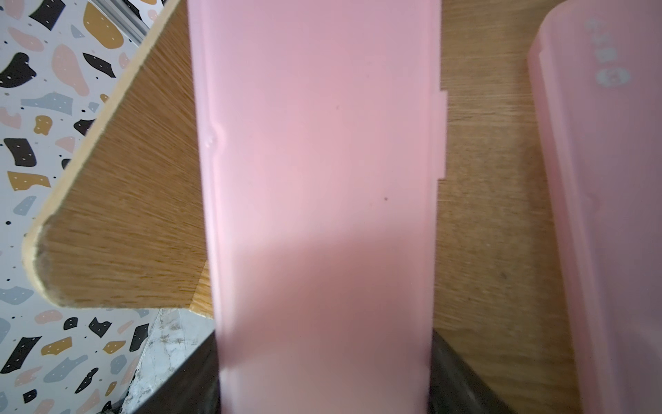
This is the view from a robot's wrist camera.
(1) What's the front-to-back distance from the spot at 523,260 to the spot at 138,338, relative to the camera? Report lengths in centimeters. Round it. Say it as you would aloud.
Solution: Forty-six centimetres
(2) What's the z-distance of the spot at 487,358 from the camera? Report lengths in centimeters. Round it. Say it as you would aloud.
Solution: Ten centimetres
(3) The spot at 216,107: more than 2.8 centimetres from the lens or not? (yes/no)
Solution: Yes
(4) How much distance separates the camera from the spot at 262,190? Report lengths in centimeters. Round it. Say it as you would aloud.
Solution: Six centimetres
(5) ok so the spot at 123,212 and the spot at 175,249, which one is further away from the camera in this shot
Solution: The spot at 175,249
